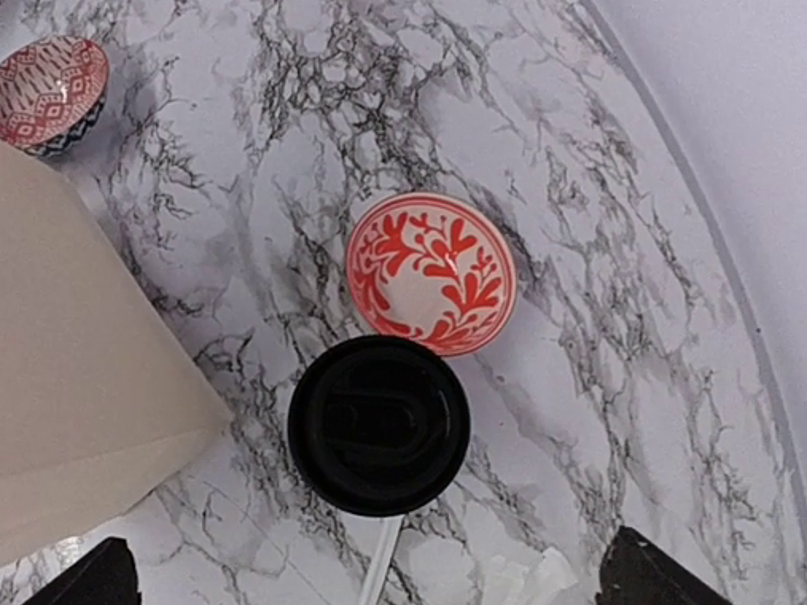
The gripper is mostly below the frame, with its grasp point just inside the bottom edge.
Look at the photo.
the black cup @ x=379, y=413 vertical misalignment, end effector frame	6.9 cm down.
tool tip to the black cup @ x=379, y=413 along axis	14.0 cm.
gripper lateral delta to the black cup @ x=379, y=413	0.7 cm to the right.
